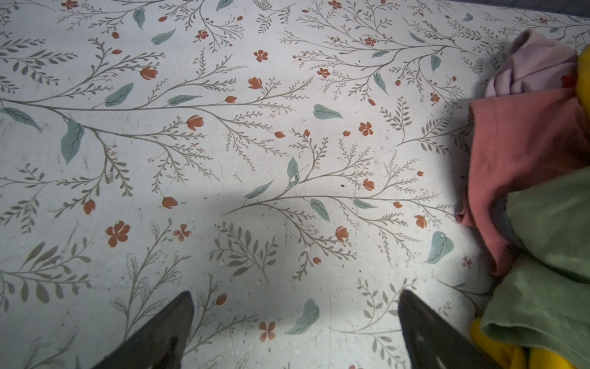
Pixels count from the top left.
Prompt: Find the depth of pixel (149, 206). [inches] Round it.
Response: around 6 inches

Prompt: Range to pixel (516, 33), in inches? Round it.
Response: around 13 inches

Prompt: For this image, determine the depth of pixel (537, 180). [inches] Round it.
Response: around 7 inches

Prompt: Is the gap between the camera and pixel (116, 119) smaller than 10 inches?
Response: yes

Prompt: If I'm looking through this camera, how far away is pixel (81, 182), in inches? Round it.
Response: around 6 inches

